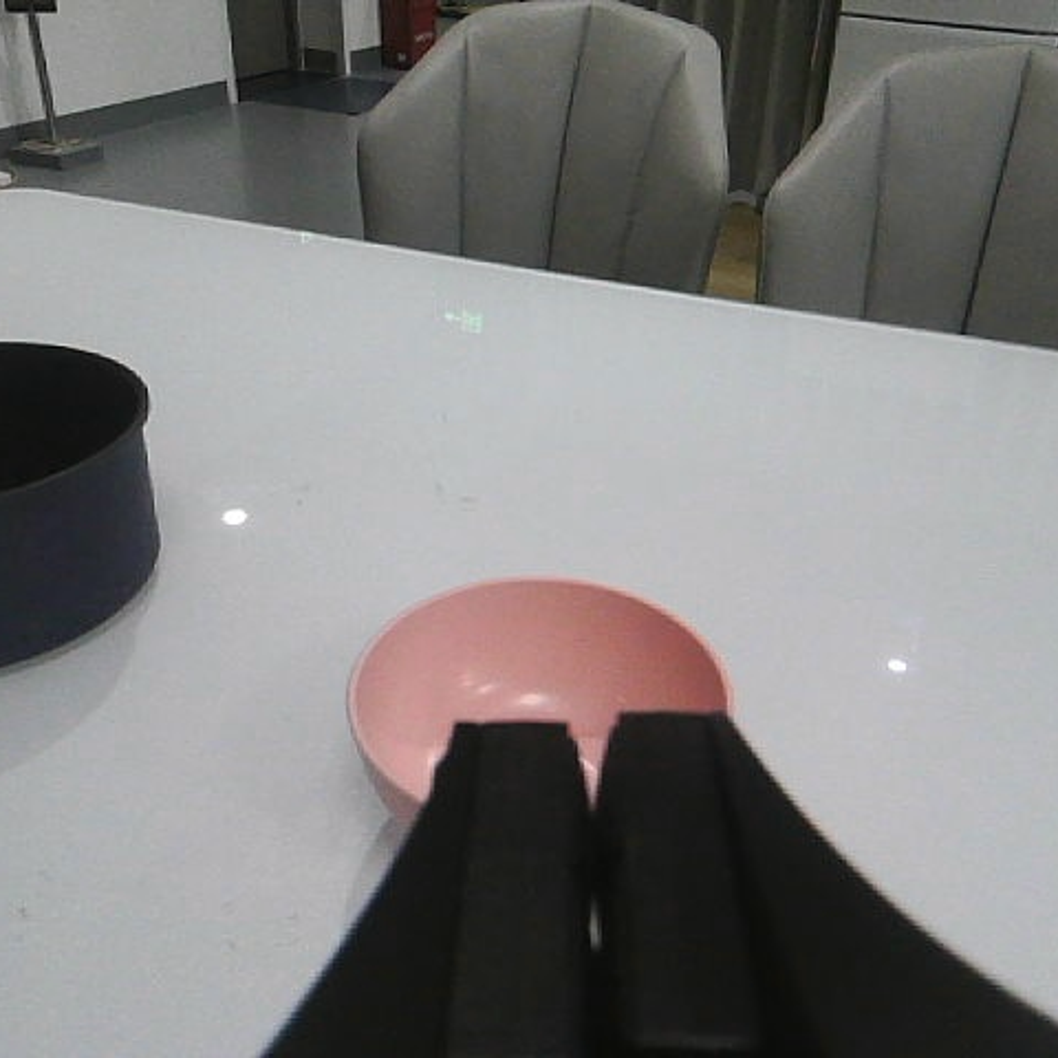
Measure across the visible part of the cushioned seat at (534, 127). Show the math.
Actual size ≈ 43.8 cm
Edge pixels: (380, 103), (726, 158)
Apparent size = sqrt((726 - 380)^2 + (158 - 103)^2) = 350 px
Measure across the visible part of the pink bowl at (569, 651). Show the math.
Actual size ≈ 13.4 cm
Edge pixels: (351, 716), (712, 655)
Apparent size = sqrt((712 - 351)^2 + (716 - 655)^2) = 366 px
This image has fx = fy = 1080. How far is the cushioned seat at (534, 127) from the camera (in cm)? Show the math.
Depth = focal length * actual size / apparent size = 1080 * 43.8 / 350 = 135.2 cm
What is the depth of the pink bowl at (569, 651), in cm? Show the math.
Depth = focal length * actual size / apparent size = 1080 * 13.4 / 366 = 39.5 cm
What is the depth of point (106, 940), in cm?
35.2
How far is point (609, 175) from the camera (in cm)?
136.9
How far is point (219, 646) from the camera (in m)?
0.48
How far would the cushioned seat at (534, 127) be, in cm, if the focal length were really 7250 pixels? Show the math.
Depth = focal length * actual size / apparent size = 7250 * 43.8 / 350 = 907.3 cm
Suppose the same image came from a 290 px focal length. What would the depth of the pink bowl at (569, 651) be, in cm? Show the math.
Depth = focal length * actual size / apparent size = 290 * 13.4 / 366 = 10.6 cm
